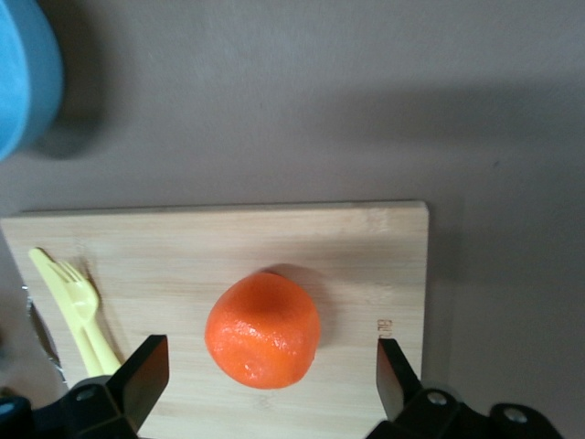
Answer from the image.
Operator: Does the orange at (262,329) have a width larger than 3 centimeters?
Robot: Yes
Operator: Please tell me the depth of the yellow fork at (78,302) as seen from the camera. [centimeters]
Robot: ~29.1 centimeters
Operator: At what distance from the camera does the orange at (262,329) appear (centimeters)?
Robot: ~20.7 centimeters
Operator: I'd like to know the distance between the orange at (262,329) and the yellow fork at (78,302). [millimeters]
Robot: ~181 millimeters
